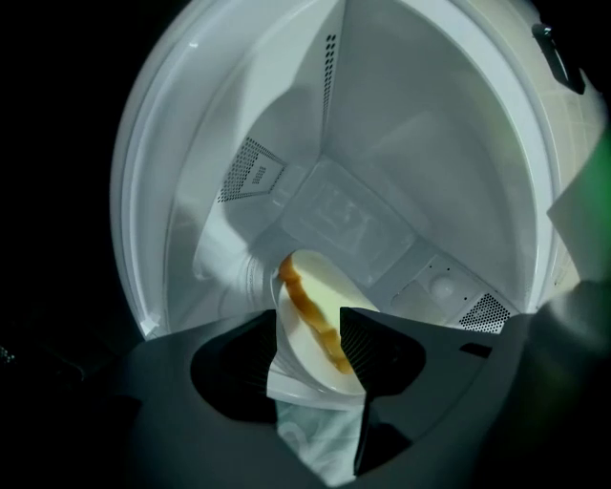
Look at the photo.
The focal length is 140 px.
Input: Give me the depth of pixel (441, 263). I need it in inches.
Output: Depth: 8.0 in.
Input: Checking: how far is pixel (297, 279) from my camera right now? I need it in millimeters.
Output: 135 mm or so.
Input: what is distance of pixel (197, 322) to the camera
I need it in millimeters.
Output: About 77 mm.
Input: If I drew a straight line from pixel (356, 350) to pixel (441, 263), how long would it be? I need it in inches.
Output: 9.8 in or so.
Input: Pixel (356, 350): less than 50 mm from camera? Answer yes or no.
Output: No
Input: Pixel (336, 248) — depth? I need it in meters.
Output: About 0.312 m from the camera.
